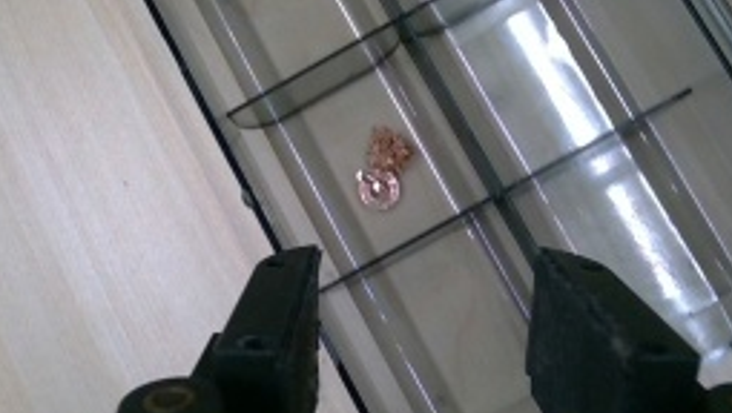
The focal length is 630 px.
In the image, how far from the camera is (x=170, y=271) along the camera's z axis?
0.683 feet

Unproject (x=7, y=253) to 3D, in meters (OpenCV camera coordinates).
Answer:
(-0.124, 0.017, 0.214)

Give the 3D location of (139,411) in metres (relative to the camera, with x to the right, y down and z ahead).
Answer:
(-0.024, 0.022, 0.065)

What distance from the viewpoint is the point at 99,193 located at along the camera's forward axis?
21.4 centimetres

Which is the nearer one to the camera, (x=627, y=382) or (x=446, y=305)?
(x=627, y=382)

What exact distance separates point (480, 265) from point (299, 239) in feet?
0.20

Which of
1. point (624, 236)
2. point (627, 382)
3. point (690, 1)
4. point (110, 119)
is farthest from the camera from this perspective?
point (110, 119)

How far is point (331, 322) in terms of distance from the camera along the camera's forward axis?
0.20m

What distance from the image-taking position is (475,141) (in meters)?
0.20

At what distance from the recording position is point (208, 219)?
0.688 feet

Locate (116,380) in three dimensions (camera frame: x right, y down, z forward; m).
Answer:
(-0.084, 0.058, 0.205)

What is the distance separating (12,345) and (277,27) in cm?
14.1

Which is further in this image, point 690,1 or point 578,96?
point 578,96

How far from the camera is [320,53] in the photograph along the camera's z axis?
213 millimetres

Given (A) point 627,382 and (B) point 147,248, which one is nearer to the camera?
(A) point 627,382

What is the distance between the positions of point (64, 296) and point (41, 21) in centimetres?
9.8

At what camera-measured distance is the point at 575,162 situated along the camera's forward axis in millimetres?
201

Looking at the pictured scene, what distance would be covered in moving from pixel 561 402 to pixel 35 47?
8.53 inches

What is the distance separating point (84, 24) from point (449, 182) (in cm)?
13.9

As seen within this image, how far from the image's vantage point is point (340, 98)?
0.691 ft

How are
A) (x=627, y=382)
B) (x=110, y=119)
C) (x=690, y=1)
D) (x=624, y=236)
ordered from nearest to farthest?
(x=627, y=382) → (x=690, y=1) → (x=624, y=236) → (x=110, y=119)

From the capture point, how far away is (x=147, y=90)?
0.714 feet

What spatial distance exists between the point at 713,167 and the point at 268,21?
152mm
